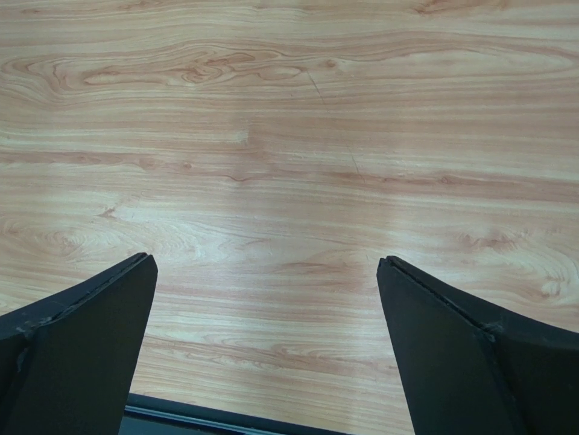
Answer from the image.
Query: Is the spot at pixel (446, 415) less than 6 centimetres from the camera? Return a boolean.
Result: false
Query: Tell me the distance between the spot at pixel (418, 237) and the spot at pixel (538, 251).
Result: 10.3 centimetres
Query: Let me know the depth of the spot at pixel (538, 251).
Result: 36.2 centimetres
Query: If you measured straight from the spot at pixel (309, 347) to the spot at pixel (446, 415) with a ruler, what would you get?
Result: 31.5 centimetres
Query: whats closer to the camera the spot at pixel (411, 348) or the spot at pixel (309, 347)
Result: the spot at pixel (411, 348)
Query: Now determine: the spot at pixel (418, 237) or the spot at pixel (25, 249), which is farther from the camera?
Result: the spot at pixel (25, 249)
